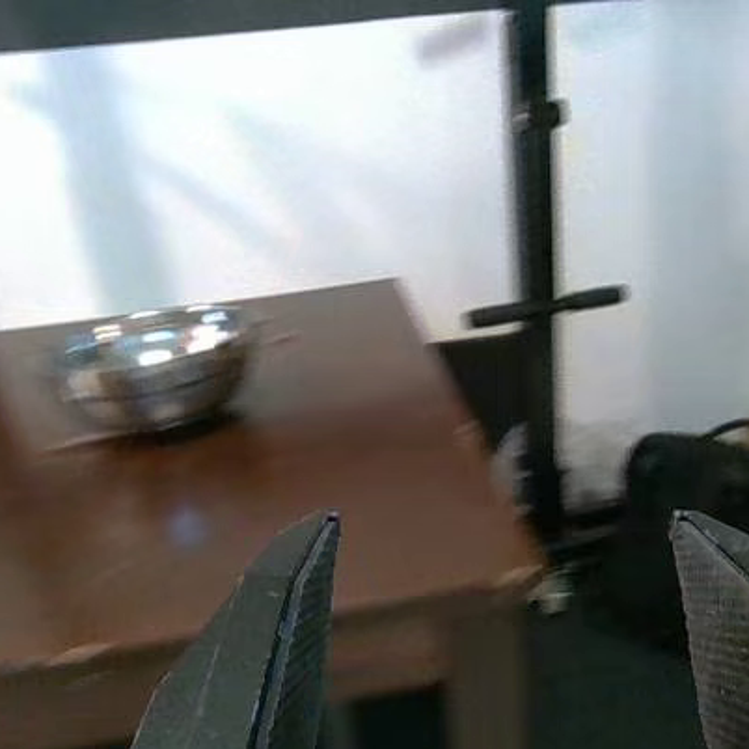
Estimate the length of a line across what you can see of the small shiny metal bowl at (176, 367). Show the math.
Physical size ~ 12.8 cm
Endpoints: (59, 381), (250, 359)
Size in the image = sqrt((250 - 59)**2 + (381 - 359)**2) = 192 px
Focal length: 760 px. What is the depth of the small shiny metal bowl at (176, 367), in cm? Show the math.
Distance = focal length * physical size / size in the image = 760 * 12.8 / 192 = 50.7 cm
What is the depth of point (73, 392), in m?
0.504
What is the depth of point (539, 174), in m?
0.967
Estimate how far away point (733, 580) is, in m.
0.088
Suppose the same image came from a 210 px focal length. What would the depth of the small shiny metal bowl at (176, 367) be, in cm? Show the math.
Distance = focal length * physical size / size in the image = 210 * 12.8 / 192 = 14.0 cm
